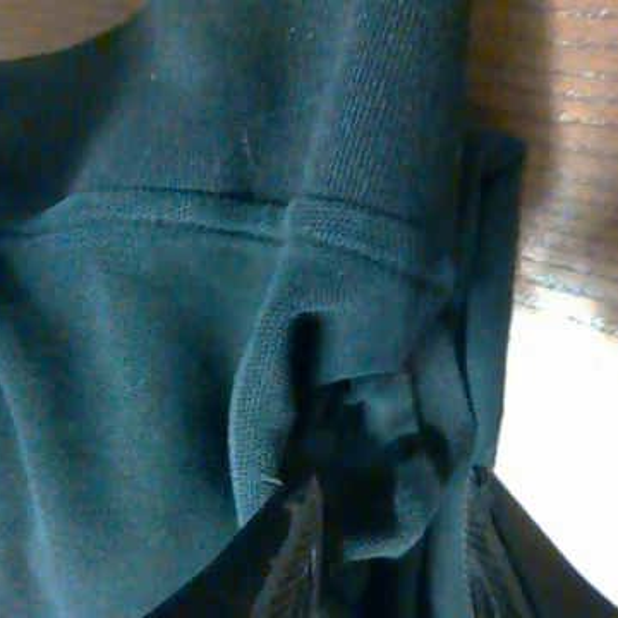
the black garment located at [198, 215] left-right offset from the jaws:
left 41 millimeters
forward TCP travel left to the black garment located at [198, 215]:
42 millimeters
